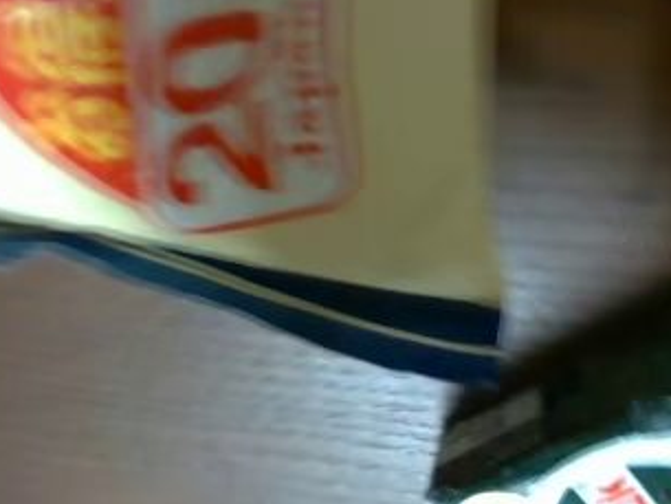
Hey, which is nearer the camera, the spot at x=509, y=489 or the spot at x=306, y=313?
A. the spot at x=306, y=313
B. the spot at x=509, y=489
A
How far back from the lens is the spot at x=130, y=190?
A. 0.185 m
B. 0.075 m
C. 0.118 m
D. 0.048 m
B
Which is the closer of the two, the spot at x=75, y=126 or the spot at x=16, y=337?
A. the spot at x=75, y=126
B. the spot at x=16, y=337
A
Camera-to-spot at x=353, y=491 range?
A. 0.327 m
B. 0.156 m
B
Is distance camera to the spot at x=82, y=124 smaller than 0.1 m?
A. No
B. Yes
B
